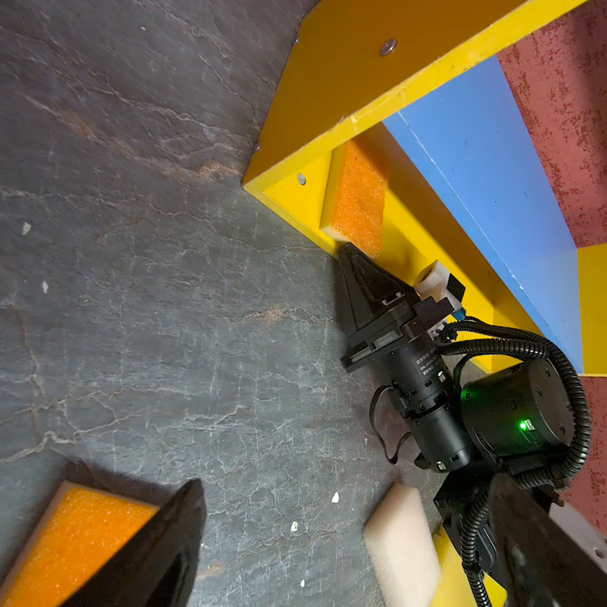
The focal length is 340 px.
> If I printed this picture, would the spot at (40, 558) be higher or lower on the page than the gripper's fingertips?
In the picture, the spot at (40, 558) appears lower than the gripper's fingertips.
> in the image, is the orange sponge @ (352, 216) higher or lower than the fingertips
In the image, the orange sponge @ (352, 216) appears higher than the fingertips.
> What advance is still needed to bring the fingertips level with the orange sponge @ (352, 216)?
It's 26.1 cm.
